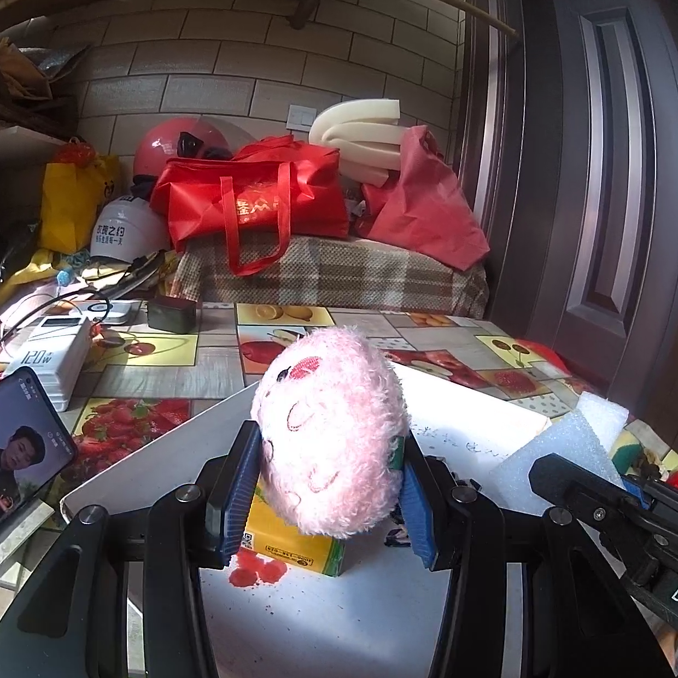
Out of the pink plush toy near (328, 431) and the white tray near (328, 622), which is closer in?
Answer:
The pink plush toy
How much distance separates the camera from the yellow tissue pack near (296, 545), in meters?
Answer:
Approx. 0.148 m
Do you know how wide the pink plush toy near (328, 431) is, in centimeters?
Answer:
Approx. 4.5 cm
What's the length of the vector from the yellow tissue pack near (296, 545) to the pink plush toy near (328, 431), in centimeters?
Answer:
Approx. 9.6 cm
